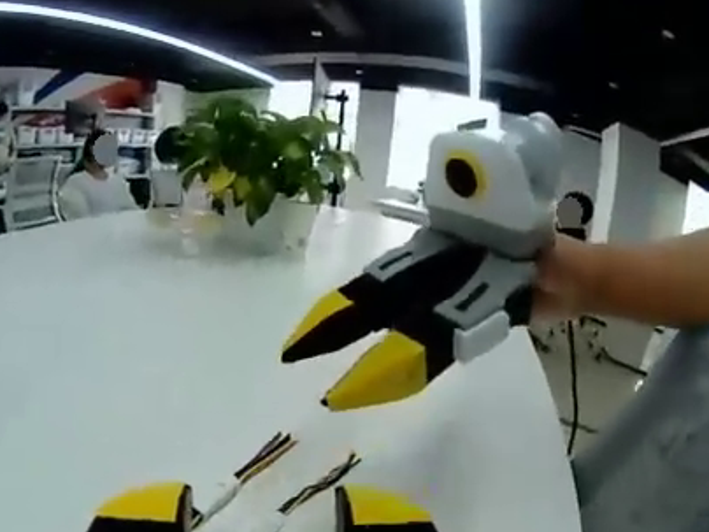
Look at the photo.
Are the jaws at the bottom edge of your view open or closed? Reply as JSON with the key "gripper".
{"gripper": "open"}

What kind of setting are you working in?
It looks like an indoor office or workshop with a large white table.

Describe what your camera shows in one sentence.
A person's hand holds a white and grey gripper with yellow and black fingers over a white table, with cable ends with multicoloured wires below it, a potted plant further back and people in the background.

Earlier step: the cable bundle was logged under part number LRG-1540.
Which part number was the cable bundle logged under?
The cable bundle was logged under part number LRG-1540.

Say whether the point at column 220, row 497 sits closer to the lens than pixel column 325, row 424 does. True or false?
True

